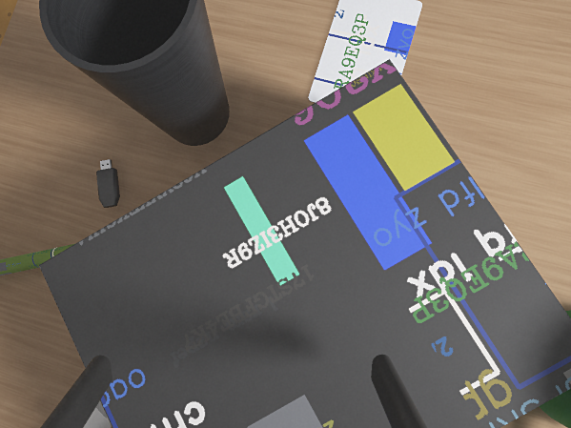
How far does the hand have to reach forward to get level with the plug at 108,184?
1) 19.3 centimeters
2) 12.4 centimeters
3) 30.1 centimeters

2

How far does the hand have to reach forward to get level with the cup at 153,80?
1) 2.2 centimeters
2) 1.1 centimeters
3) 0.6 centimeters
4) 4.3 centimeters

4

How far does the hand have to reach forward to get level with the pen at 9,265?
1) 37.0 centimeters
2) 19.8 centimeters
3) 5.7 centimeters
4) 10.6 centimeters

4

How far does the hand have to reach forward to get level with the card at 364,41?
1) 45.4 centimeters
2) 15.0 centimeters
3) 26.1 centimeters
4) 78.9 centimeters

2

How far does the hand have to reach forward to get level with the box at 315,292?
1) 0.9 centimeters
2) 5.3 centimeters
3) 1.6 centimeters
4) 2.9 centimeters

4

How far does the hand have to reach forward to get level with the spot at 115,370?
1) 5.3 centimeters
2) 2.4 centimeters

2

